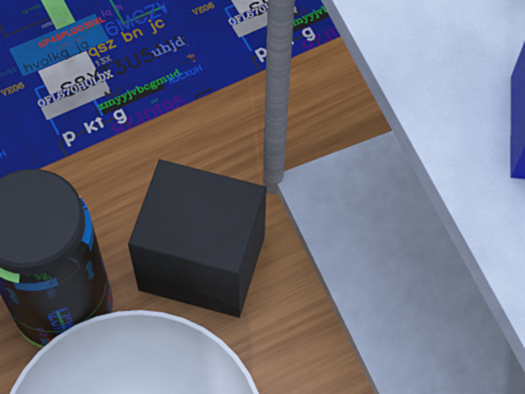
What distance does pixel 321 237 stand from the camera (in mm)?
825

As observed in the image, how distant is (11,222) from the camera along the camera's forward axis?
2.224 ft

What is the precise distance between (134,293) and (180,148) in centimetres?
12.0

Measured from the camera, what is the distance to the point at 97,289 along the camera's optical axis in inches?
29.43

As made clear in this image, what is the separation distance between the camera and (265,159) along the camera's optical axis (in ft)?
2.675

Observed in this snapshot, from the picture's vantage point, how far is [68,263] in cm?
68.6

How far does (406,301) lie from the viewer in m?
0.805

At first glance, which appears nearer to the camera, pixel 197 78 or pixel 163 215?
pixel 163 215

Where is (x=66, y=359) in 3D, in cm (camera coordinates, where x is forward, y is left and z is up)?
(76.6, 13.0, -10.7)

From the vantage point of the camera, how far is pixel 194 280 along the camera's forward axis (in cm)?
77.2

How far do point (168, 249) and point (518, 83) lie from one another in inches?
11.63

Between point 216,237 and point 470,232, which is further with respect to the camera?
point 216,237

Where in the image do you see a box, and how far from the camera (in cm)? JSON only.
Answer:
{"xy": [198, 237], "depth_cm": 74.9}

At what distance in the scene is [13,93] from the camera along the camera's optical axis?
1603 millimetres

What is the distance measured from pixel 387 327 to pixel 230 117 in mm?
206

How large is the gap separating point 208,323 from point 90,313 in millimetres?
91

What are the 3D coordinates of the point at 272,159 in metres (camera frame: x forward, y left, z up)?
(0.808, -0.007, 0.026)
